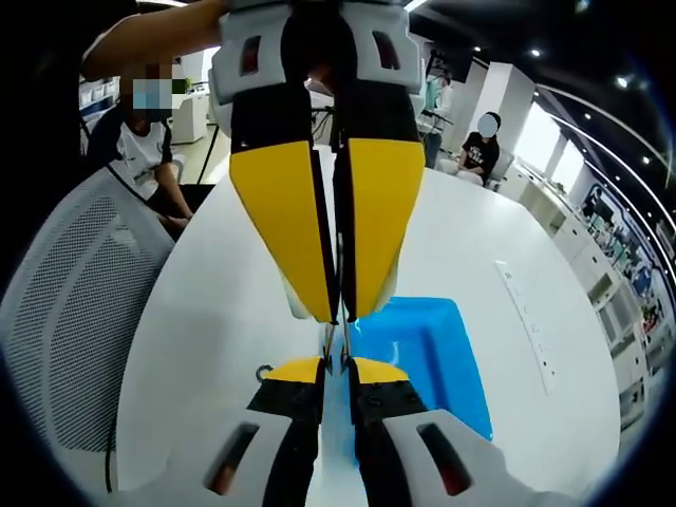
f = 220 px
Distance of the surface at (x=168, y=297) from the lens?
About 205 millimeters.
Distance of the surface at (x=406, y=250) from the lens?
About 347 millimeters.
Distance of the surface at (x=205, y=111) from the lens?
About 2305 millimeters.
Distance of the surface at (x=481, y=176) from the lens?
About 1671 millimeters.
